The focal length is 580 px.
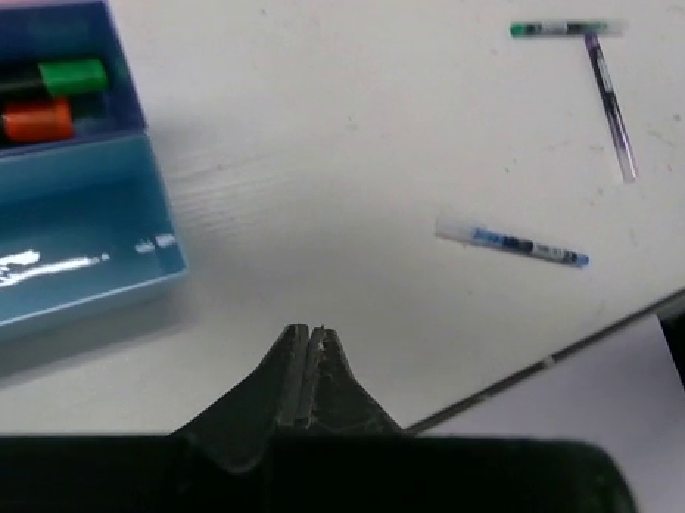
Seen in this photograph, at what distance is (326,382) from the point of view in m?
0.102

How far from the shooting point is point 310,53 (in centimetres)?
41.9

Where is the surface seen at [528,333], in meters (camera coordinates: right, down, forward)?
(0.141, 0.059, 0.441)

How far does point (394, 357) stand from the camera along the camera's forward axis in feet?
1.284

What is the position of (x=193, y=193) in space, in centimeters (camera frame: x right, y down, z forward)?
(-9.3, -3.9, 36.2)

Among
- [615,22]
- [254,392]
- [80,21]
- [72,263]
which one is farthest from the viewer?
[615,22]

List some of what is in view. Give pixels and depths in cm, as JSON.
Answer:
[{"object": "light blue tray", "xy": [80, 210], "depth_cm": 32.9}]

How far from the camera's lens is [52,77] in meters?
0.311

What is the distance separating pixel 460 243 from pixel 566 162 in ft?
0.461

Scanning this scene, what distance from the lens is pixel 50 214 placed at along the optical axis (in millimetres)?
322

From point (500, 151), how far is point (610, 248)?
0.131 m

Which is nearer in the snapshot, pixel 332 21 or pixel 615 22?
pixel 332 21

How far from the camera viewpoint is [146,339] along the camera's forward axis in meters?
0.331

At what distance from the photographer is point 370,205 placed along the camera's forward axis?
1.349 ft

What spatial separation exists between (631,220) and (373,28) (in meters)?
0.280

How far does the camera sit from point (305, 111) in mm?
407

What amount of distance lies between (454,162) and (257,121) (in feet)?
0.513

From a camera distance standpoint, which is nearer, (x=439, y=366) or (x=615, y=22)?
(x=439, y=366)
